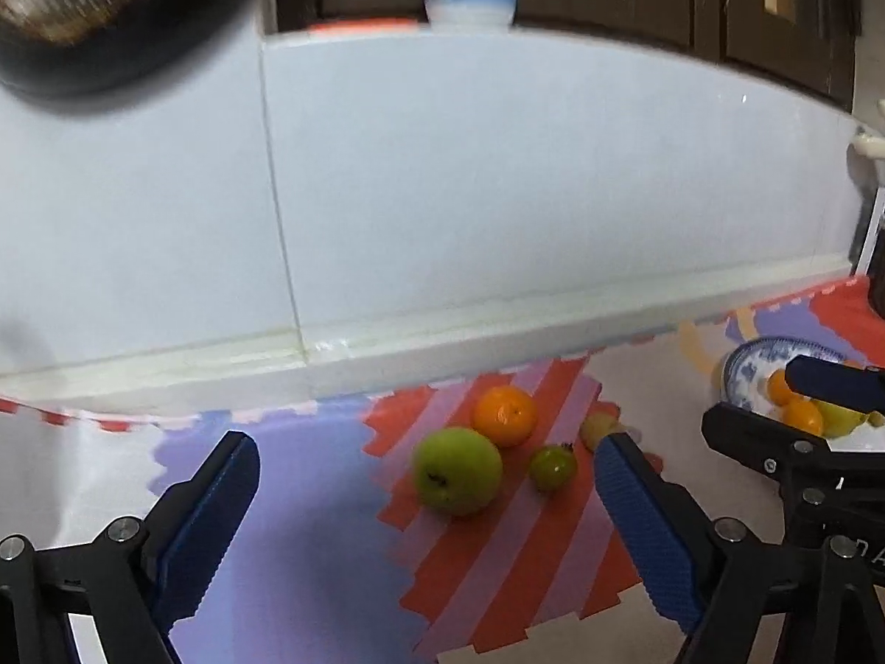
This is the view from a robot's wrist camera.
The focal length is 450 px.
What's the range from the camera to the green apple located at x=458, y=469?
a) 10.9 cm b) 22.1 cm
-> b) 22.1 cm
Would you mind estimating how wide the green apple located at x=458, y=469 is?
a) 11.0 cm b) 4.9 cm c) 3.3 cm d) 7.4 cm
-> b) 4.9 cm
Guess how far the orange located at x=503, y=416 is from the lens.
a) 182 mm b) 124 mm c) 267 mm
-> c) 267 mm
